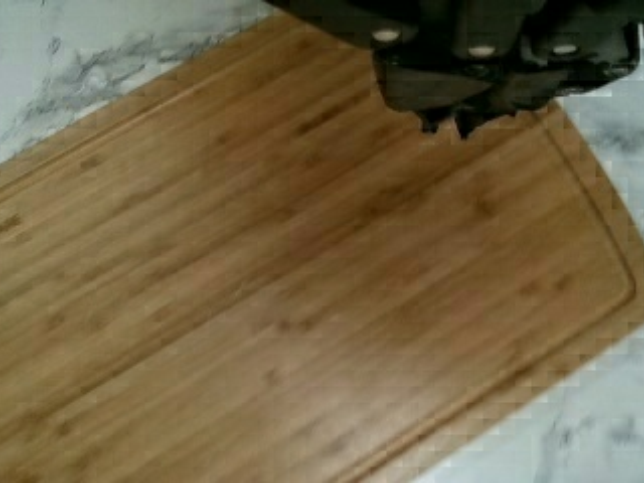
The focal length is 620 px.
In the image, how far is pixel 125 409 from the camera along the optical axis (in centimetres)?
36.5

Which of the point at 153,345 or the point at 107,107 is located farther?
the point at 107,107

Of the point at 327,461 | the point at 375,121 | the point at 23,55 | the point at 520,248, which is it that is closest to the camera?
the point at 327,461

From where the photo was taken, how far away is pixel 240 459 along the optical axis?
0.355 metres

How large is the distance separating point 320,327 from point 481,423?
10.8 cm

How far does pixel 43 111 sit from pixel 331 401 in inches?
11.08

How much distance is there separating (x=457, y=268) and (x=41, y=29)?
13.48 inches

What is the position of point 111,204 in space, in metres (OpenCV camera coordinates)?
(-0.133, -0.024, 0.398)

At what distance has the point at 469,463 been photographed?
358 mm

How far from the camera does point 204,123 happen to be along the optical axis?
0.408m

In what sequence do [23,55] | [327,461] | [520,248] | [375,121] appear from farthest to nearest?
1. [23,55]
2. [375,121]
3. [520,248]
4. [327,461]

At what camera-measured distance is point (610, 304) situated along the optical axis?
0.366 meters

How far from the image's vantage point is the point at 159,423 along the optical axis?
36.2cm

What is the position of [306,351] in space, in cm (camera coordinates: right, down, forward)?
(-0.9, 6.5, 36.7)

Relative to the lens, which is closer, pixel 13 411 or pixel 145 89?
pixel 13 411

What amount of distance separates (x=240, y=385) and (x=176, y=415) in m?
0.040

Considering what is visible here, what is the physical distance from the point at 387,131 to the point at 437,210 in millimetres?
61

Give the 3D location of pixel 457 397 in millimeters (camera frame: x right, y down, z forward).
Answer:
(78, 90, 357)

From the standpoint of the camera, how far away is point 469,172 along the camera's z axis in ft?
1.275

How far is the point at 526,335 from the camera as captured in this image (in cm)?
36.3

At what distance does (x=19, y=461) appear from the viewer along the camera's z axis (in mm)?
363

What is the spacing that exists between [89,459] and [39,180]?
0.581 feet
